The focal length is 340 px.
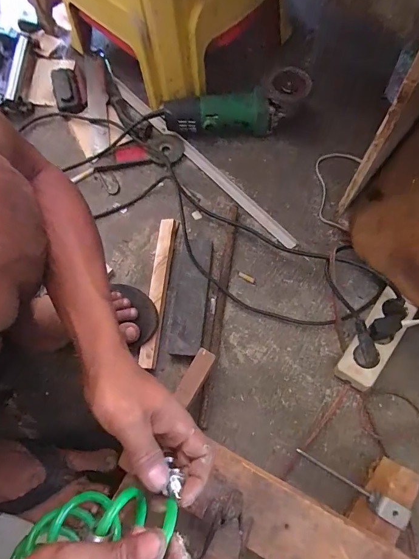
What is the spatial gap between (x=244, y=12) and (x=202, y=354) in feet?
1.892

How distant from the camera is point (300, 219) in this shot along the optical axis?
2.063 ft

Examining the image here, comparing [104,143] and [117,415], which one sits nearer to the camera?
[117,415]

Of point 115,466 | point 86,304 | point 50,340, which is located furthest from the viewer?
point 50,340

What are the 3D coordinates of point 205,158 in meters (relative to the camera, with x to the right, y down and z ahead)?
(-0.006, -0.228, 0.672)

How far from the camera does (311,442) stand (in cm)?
49.0

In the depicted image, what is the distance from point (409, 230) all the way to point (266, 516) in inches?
16.72

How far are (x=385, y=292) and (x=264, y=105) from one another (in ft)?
1.280

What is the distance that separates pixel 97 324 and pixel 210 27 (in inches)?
23.38

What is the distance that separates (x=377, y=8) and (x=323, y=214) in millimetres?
416

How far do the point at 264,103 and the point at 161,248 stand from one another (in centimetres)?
31.8

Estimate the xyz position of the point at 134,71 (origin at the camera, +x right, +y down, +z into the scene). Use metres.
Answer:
(-0.164, -0.452, 0.800)

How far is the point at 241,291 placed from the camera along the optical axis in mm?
580

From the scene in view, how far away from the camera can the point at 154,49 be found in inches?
24.27

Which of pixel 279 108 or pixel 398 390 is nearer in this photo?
pixel 398 390

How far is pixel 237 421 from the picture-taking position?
51.3 centimetres

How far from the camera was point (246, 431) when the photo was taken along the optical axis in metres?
0.508

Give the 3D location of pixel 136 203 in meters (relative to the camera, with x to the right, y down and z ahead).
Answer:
(-0.135, -0.139, 0.655)

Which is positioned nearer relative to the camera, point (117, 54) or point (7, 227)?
point (7, 227)

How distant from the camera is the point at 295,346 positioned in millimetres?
543

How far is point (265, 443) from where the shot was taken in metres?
0.498

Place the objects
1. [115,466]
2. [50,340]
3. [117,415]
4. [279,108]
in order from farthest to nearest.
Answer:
[279,108] → [50,340] → [115,466] → [117,415]

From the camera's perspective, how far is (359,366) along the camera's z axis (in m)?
0.482
